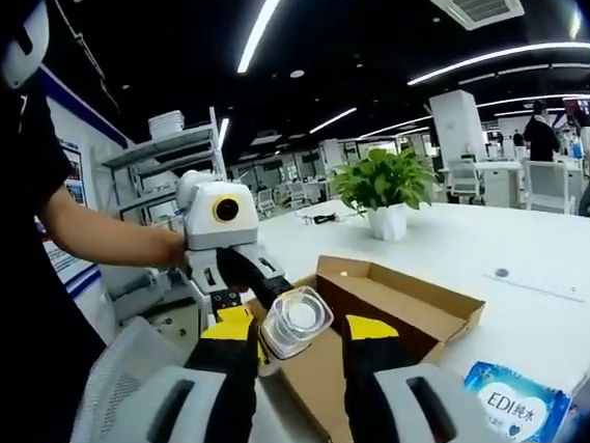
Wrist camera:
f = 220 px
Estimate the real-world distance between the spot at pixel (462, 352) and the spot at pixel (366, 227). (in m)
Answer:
~0.755 metres
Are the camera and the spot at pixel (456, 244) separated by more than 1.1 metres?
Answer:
no
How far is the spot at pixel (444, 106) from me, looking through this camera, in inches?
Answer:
~157.6 inches
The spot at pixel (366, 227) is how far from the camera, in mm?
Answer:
~941 millimetres
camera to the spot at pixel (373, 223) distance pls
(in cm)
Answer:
~75.7 centimetres
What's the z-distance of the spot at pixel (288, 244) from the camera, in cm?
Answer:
~100.1 centimetres
